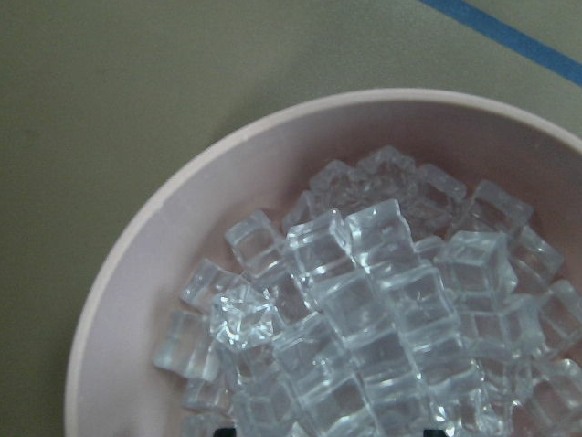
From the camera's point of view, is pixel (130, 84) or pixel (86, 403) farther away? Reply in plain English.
It's pixel (130, 84).
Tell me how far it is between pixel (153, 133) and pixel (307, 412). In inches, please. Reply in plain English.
My estimate is 6.0 inches.
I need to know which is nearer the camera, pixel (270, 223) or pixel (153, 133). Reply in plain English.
That's pixel (270, 223).
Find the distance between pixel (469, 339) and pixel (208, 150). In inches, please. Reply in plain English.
4.8 inches
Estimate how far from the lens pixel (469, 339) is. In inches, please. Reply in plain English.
That's 6.5 inches.
